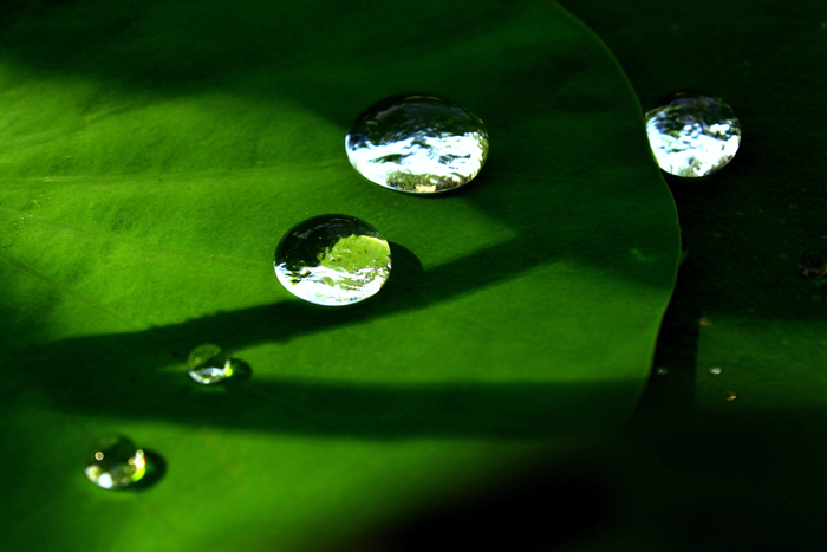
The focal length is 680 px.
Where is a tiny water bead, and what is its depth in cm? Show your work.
Pixel: (417, 144)
Endpoints: (345, 142), (487, 147)
Size in pixels = √((487 - 345)² + (147 - 142)²) = 142 px
True size ≈ 1.1 cm
Depth = focal length · true size / size in pixels = 680 · 1.1 / 142 = 5.3 cm
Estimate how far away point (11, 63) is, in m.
0.058
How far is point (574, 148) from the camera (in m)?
0.053
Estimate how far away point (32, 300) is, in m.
0.046
